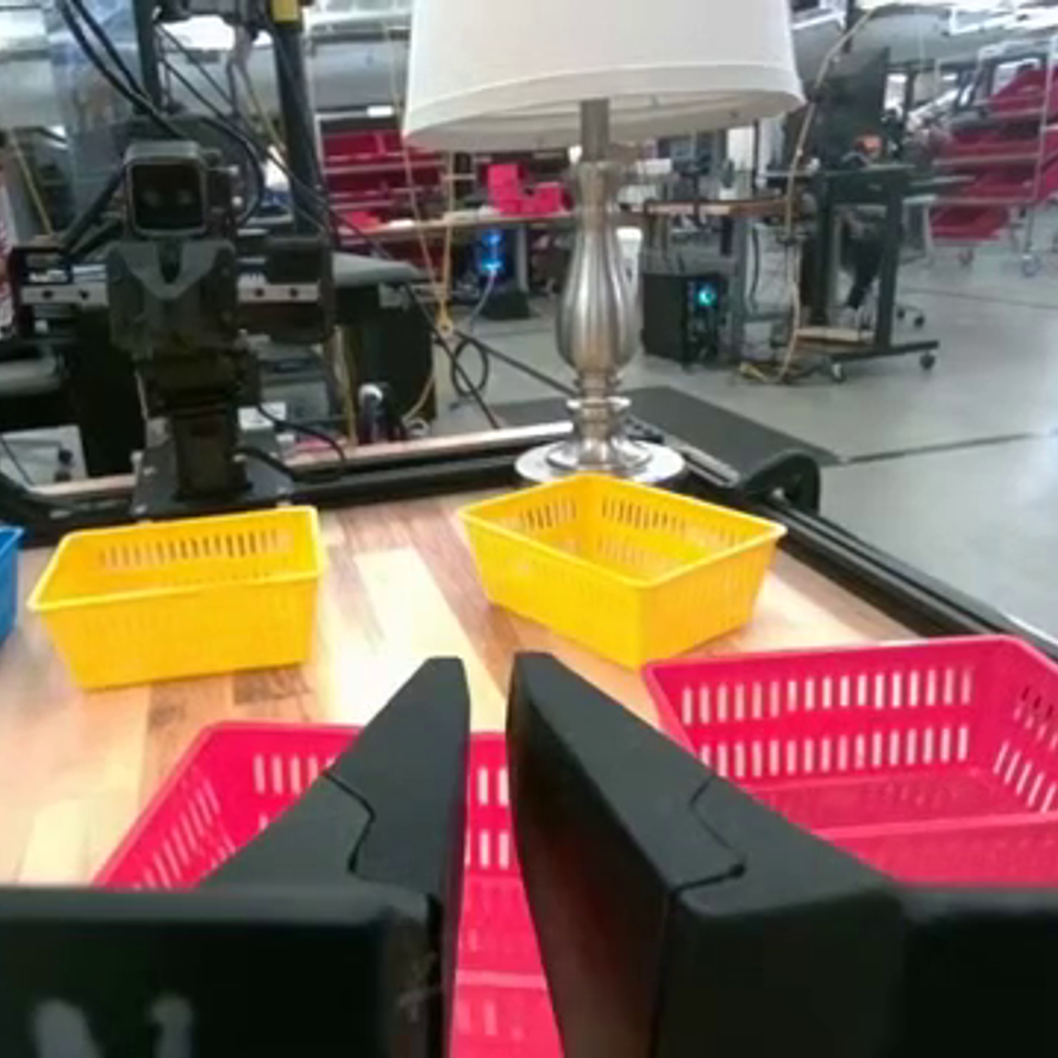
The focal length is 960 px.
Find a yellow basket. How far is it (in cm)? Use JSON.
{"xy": [168, 601], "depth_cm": 49.7}
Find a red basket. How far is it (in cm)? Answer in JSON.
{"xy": [933, 750], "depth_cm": 38.2}
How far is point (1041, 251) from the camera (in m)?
4.446
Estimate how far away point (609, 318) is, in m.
0.648
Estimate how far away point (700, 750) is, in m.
0.373
